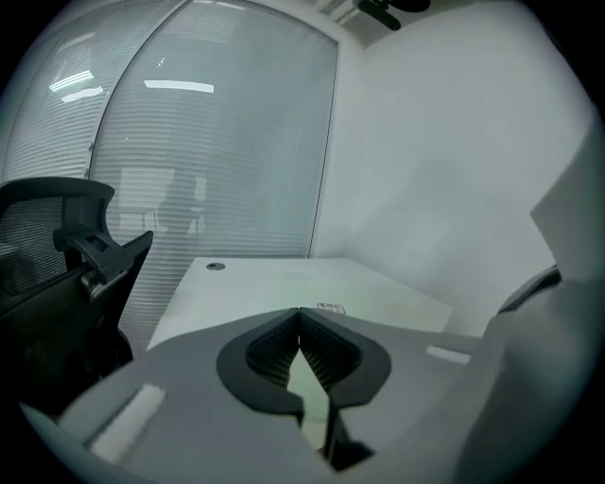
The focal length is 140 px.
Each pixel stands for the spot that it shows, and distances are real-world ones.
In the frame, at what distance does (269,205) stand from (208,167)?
29.7 cm

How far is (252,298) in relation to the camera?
32.9 centimetres

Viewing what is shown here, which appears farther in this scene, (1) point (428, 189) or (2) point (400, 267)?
(2) point (400, 267)

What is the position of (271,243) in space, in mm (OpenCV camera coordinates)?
(-141, 12, 667)

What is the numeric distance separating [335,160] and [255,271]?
70.5 centimetres

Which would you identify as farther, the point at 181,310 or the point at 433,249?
the point at 433,249

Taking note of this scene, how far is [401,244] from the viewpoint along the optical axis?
626 millimetres

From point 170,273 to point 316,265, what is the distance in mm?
633

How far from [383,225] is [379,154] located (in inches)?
16.49

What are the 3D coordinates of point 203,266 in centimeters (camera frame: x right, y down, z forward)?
(-34.1, 8.8, 43.8)

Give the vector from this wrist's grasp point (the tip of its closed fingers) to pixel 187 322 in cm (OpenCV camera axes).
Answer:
(-22.1, 10.0, 9.3)

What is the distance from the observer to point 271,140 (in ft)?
1.795

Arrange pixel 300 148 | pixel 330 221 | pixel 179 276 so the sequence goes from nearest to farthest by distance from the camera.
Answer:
pixel 179 276 < pixel 300 148 < pixel 330 221

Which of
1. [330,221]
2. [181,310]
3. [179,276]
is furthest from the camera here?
[330,221]

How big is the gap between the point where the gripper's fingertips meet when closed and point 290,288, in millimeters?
310

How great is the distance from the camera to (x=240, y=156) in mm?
503

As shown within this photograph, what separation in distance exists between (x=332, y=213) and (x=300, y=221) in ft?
0.674

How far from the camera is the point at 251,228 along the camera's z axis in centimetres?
60.2

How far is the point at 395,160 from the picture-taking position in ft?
2.033

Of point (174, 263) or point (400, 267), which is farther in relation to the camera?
point (400, 267)

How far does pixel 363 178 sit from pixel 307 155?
15.12 inches

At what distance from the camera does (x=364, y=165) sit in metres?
0.788

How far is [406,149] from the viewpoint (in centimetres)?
56.4

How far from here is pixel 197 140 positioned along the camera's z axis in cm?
40.0

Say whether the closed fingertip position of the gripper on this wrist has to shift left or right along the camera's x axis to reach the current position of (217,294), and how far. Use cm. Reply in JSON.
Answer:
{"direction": "left", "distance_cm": 21.5}

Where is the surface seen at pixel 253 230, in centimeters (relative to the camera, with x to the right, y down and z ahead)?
(-21.0, -4.7, 60.8)

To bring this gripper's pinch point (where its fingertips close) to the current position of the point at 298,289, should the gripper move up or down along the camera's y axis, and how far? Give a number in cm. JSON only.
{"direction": "down", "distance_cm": 9.0}
